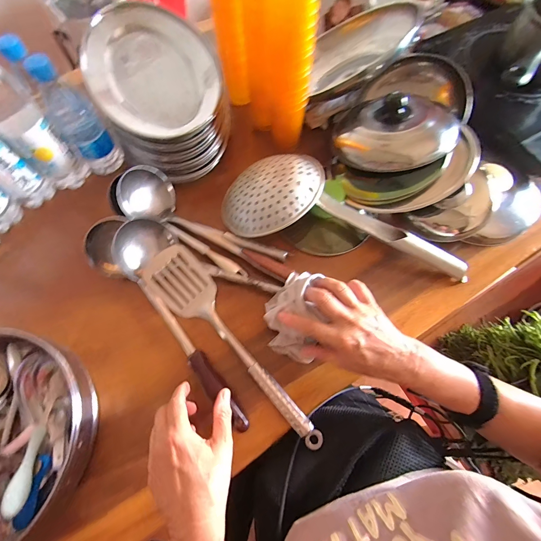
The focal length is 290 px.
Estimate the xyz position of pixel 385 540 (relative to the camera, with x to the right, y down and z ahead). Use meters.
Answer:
(0.091, 0.214, 0.227)

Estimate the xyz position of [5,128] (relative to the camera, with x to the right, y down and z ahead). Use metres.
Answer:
(-0.374, -0.200, 0.402)

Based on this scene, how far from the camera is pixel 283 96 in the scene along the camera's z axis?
0.437 m

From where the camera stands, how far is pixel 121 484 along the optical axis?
36.2cm

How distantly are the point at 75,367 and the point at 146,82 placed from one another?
477mm

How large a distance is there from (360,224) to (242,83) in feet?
1.075

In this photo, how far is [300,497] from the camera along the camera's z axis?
0.331m

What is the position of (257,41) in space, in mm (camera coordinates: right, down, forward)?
(-18, -326, 407)

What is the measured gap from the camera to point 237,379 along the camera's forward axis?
40.1cm

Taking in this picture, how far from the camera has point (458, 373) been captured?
13.48 inches

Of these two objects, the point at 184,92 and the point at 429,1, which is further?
the point at 429,1

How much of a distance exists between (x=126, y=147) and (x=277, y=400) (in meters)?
0.477

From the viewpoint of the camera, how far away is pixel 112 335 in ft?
1.398

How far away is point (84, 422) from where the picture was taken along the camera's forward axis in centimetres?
34.9

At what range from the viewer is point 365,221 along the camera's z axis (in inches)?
16.97

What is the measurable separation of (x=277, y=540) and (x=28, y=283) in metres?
0.549

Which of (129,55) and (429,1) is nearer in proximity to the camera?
(129,55)

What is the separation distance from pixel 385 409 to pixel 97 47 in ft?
2.715

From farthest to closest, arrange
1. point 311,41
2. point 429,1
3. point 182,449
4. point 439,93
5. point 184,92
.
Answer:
point 429,1, point 184,92, point 439,93, point 311,41, point 182,449

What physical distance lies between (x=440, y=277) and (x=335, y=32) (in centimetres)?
50.9

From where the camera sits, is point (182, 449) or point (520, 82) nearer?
point (182, 449)

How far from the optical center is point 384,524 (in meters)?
0.237

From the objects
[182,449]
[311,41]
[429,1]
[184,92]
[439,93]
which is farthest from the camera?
[429,1]
